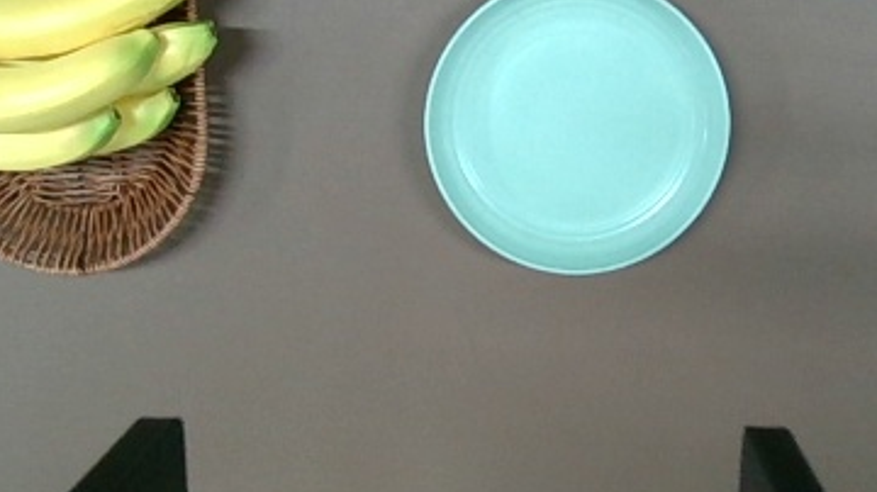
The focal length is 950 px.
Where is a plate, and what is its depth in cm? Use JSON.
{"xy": [576, 125], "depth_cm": 63.6}
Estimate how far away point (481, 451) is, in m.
0.68
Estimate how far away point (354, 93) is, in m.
0.64
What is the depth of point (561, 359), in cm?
66.7
